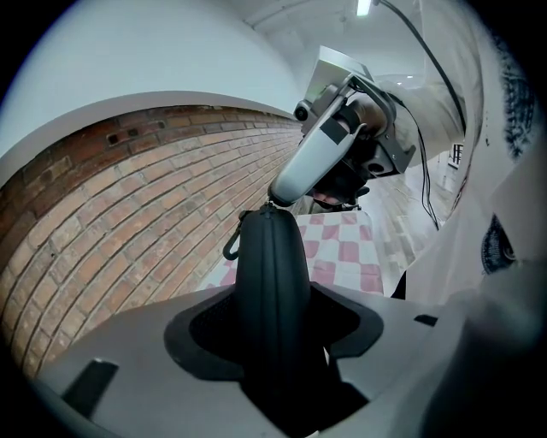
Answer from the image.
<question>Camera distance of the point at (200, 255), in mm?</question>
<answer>492 millimetres</answer>
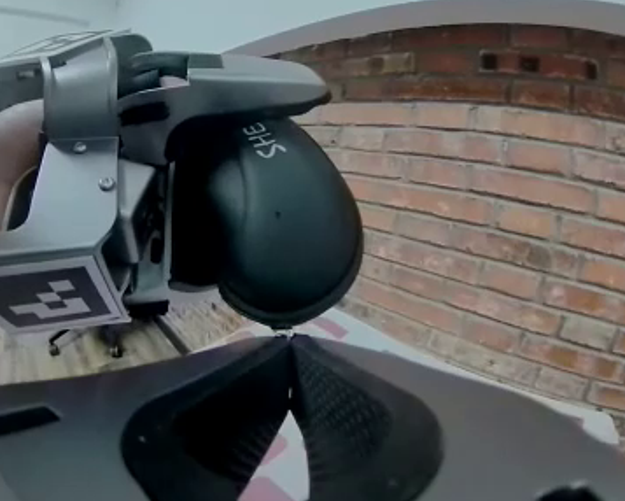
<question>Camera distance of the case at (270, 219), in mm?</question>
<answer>112 millimetres</answer>
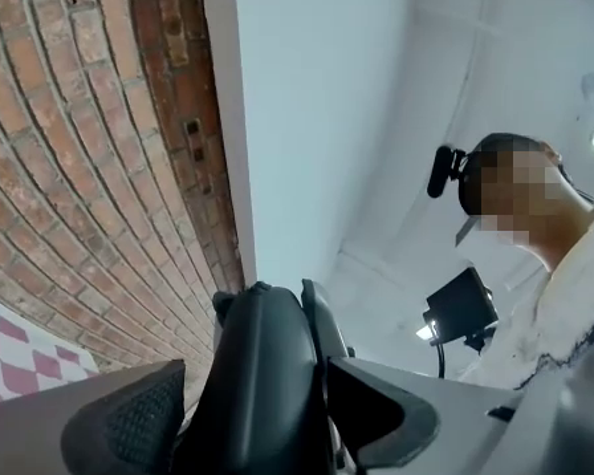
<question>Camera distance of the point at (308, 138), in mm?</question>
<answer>688 millimetres</answer>
